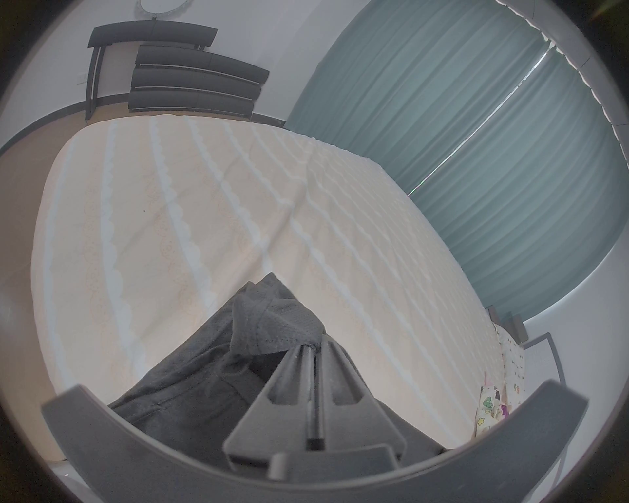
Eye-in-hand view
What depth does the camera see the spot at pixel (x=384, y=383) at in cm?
17.4 cm
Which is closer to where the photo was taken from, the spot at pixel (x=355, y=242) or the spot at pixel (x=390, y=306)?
the spot at pixel (x=390, y=306)
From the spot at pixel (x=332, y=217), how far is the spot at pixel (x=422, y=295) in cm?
27.9 cm
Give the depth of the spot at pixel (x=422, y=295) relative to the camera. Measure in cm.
35.0 cm
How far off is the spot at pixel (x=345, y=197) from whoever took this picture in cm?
40.0 cm
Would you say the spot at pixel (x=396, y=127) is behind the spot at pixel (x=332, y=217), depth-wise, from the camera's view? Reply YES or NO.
YES
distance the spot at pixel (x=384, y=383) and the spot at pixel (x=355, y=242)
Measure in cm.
22.9 cm
